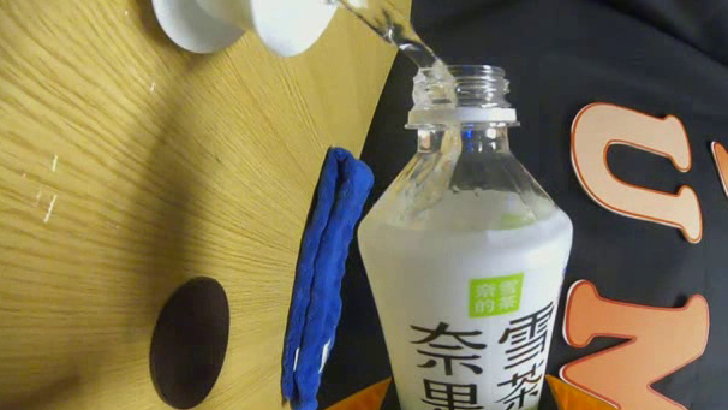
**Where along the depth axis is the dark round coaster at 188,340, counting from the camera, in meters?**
0.199

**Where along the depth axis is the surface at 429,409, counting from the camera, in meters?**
0.094

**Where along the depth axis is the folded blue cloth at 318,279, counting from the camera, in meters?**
0.441

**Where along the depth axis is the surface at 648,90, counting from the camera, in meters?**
0.610

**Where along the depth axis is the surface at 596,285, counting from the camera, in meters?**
0.486

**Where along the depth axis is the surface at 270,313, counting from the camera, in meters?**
0.352

